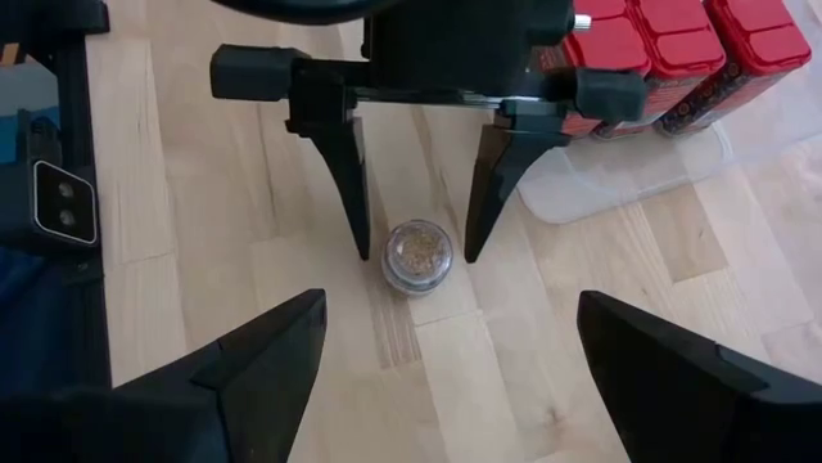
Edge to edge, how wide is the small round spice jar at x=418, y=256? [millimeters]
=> 36
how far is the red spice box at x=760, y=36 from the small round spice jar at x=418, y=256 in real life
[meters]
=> 0.249
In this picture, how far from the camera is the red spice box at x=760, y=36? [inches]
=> 9.9
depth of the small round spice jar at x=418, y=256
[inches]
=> 9.0
